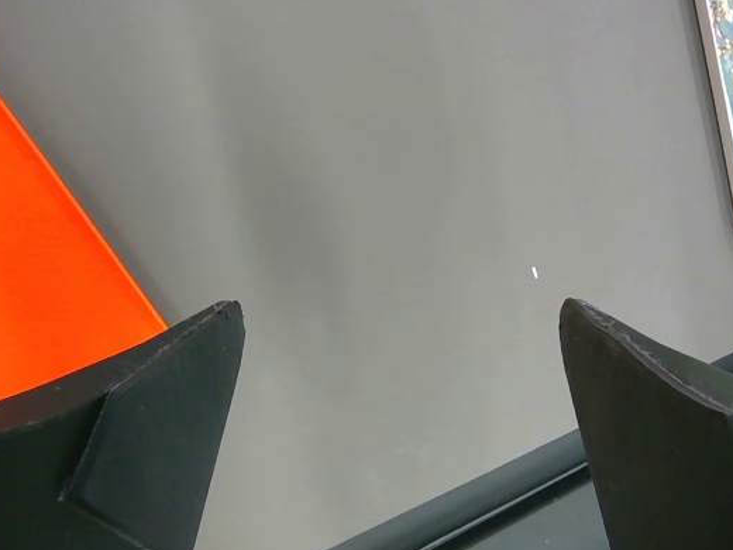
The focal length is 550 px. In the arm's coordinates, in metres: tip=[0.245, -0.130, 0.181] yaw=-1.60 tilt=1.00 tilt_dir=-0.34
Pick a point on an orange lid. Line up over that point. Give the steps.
Orange lid: at (40, 299)
Going straight down, the gripper lands at: (273, 295)
Gap right in the image ≈ -0.109 m
Gap up in the image ≈ 0.001 m
Image right, in the arm's axes = (cos(yaw), sin(yaw)) = (cos(-1.60), sin(-1.60)) = (-0.029, -1.000)
Image up, in the arm's axes = (-sin(yaw), cos(yaw)) = (1.000, -0.029)
Move = gap right × image right + gap up × image up = -0.109 × (-0.029, -1.000) + 0.001 × (1.000, -0.029) = (0.004, 0.109) m
Target = tip + move = (0.245, -0.130) + (0.004, 0.109) = (0.249, -0.021) m
Length of the move = √(0.004² + 0.109²) = 0.109 m
Already lined up (within 0.02 m)? 0.109 ≥ 0.02, so no
